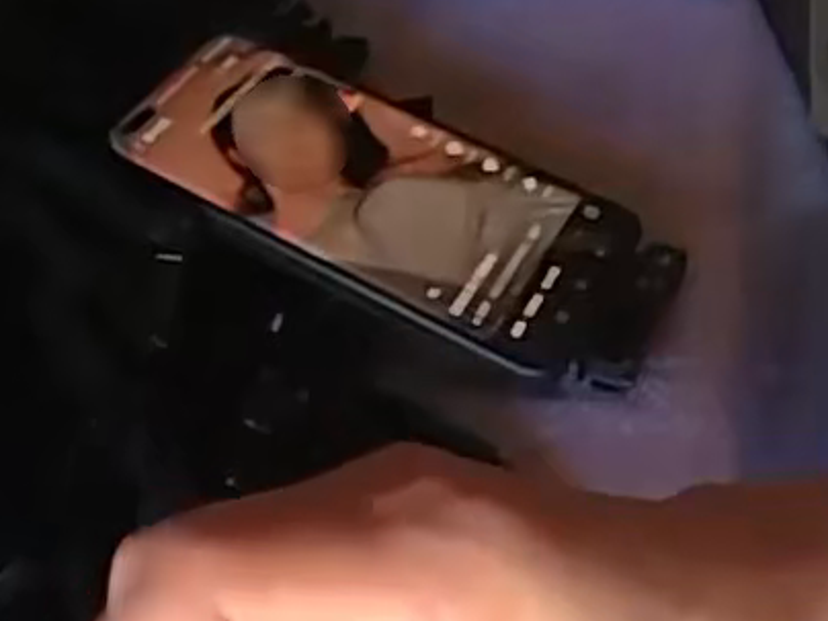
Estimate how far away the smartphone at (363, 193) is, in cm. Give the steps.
Edge pixels: (150, 90), (655, 336)
True size parallel to the image plane: about 17.8 cm
Size in the image = sqrt((655 - 150)^2 + (336 - 90)^2) = 562 px
Focal length: about 1290 px
Depth = focal length * true size / size in the image = 1290 * 17.8 / 562 = 40.9 cm
